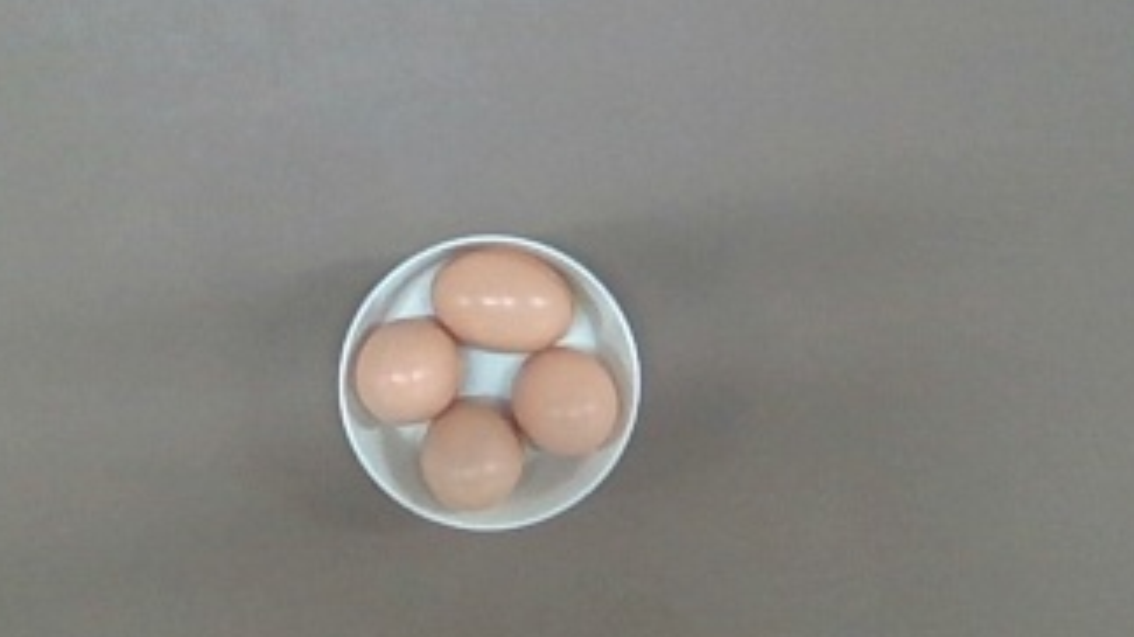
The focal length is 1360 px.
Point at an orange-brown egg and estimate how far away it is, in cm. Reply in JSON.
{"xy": [474, 456], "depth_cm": 53.5}
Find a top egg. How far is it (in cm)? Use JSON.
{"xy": [505, 302], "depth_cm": 53.6}
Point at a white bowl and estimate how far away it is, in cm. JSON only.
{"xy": [551, 484], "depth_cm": 54.8}
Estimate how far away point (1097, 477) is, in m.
0.596
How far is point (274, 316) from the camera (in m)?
0.579
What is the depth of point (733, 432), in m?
0.589
